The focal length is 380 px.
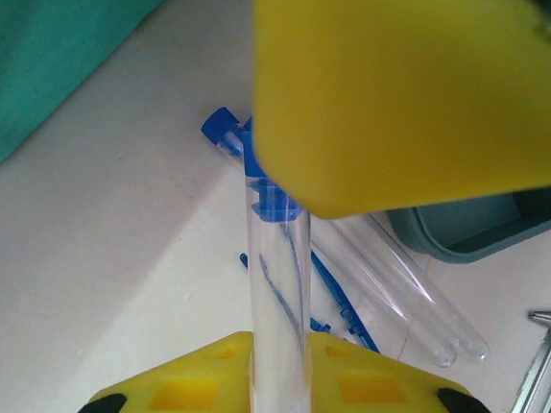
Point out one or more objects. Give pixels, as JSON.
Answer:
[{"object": "slender clear test tube", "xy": [276, 290]}]

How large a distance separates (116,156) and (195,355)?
11.8 cm

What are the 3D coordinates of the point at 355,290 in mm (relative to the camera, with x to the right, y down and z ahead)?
(38, 40, 177)

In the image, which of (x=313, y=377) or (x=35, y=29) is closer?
(x=313, y=377)

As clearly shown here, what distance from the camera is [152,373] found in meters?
0.071

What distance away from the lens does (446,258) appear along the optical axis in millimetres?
161

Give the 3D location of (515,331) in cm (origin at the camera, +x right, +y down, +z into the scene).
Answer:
(12.3, 6.4, 19.1)

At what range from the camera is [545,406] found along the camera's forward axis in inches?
7.34

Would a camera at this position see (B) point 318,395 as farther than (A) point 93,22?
No

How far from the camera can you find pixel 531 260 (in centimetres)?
19.8

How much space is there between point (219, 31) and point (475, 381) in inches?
8.39

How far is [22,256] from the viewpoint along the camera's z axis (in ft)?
0.509

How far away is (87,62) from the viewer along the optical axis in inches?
6.69

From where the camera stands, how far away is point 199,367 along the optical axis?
2.86 inches

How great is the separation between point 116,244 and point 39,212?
34mm

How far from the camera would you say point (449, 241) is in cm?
19.0

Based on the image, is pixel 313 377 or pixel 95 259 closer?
pixel 313 377
